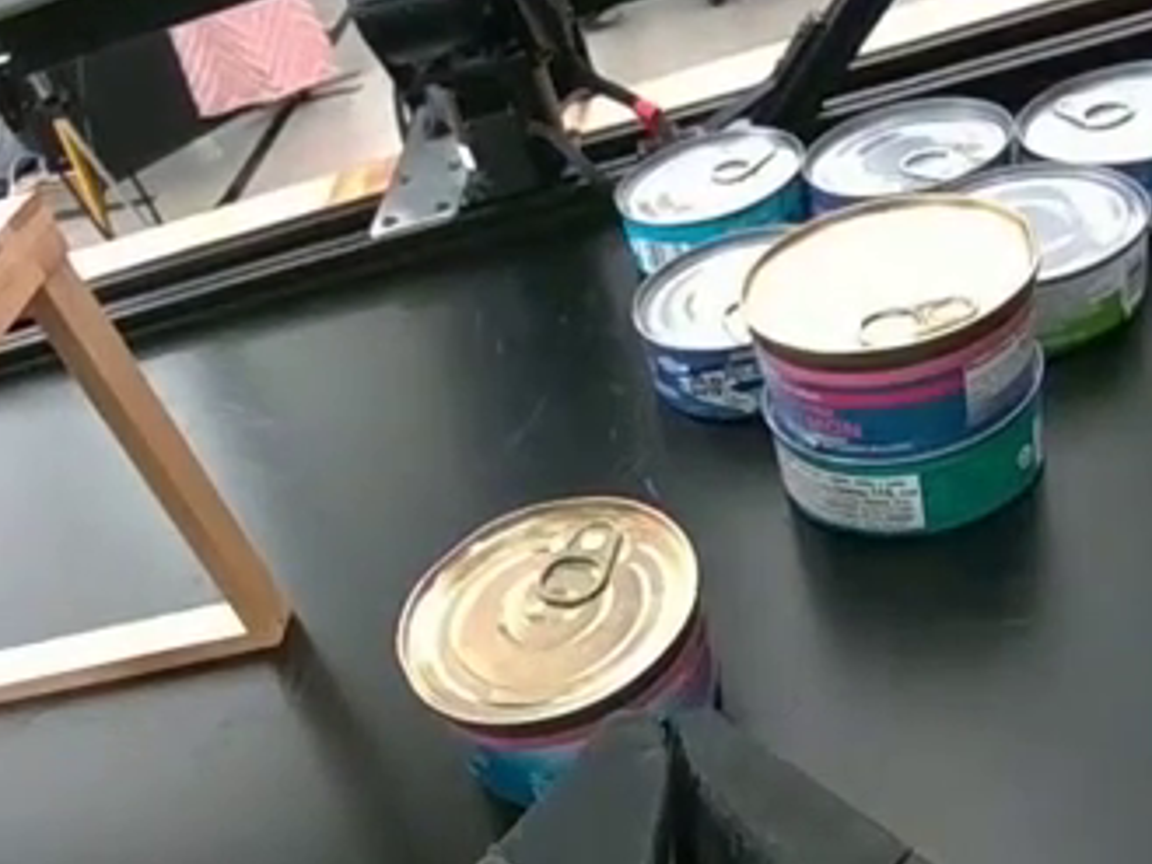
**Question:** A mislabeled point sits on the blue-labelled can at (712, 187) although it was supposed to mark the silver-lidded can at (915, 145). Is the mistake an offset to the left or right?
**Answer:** left

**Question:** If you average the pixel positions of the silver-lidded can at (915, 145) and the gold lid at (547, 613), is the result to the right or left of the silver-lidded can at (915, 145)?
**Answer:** left

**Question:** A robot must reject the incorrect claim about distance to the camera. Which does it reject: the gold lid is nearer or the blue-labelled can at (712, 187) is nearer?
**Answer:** the blue-labelled can is nearer

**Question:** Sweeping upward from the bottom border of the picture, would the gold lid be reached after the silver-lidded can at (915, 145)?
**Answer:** no

